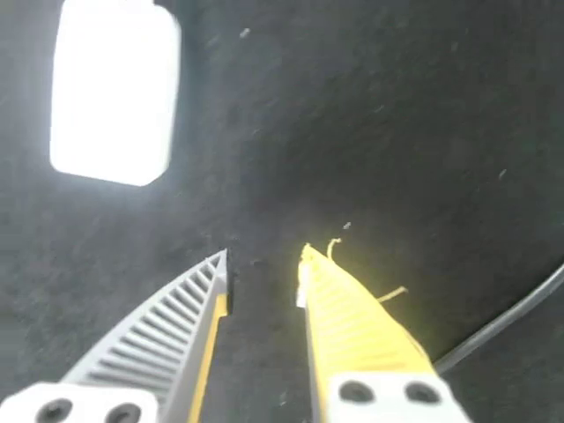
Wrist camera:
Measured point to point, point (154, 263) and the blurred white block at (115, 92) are 6.6cm apart.
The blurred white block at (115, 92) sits 11.3cm from the camera.
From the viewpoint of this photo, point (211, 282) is 10.6cm away.
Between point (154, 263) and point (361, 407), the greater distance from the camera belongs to point (154, 263).
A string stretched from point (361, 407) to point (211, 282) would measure 5.0cm.
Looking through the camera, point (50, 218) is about 14.5cm away.
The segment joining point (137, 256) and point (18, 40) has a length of 8.1cm.
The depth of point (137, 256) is 15.0cm.
